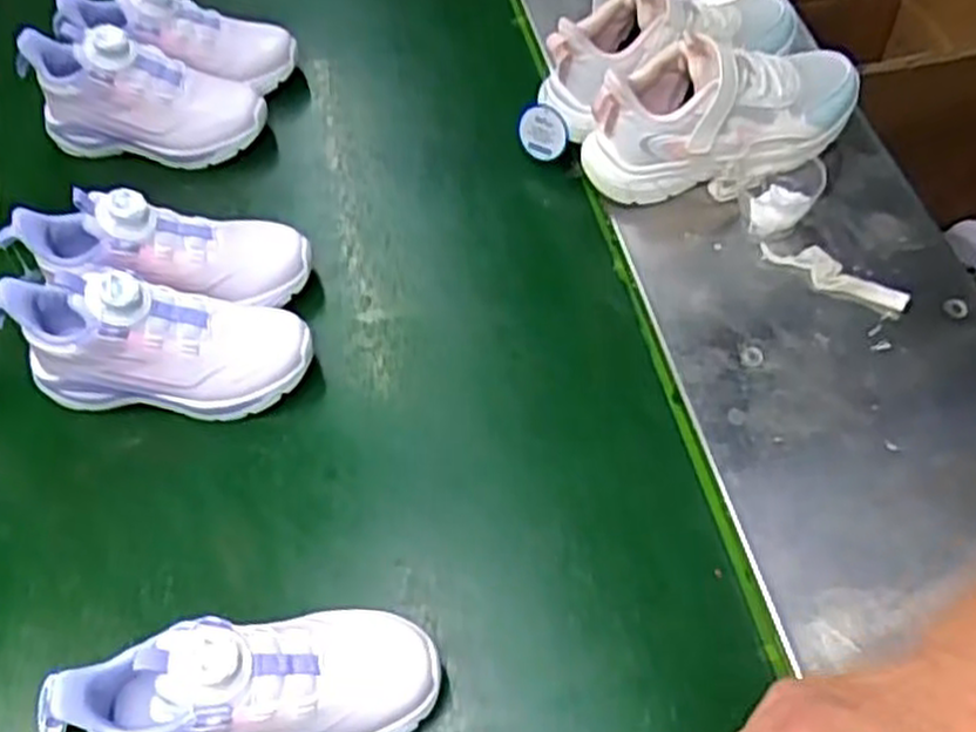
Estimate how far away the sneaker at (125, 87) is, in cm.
83.5
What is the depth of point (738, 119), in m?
0.660
